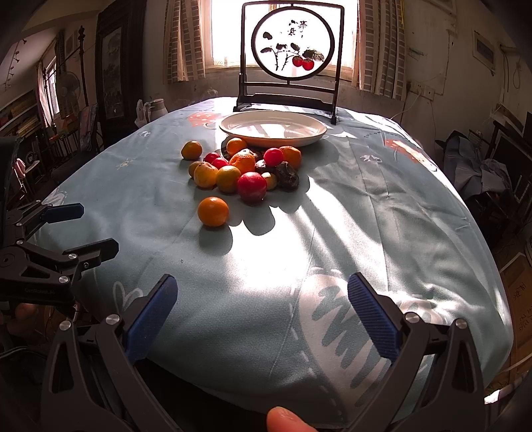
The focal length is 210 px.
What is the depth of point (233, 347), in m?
0.126
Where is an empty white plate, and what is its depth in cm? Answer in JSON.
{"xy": [273, 128], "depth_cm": 49.8}
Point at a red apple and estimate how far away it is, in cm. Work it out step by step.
Position in the image: (251, 187)
Opposite edges: (252, 171), (252, 203)
Apparent size = 203 - 171 = 32 px
Real size: about 4.1 cm
Depth = focal length * real size / apparent size = 210 * 4.1 / 32 = 26.9 cm
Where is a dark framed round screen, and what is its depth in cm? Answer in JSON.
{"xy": [289, 50], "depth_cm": 52.3}
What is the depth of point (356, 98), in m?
1.004
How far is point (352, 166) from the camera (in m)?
0.354
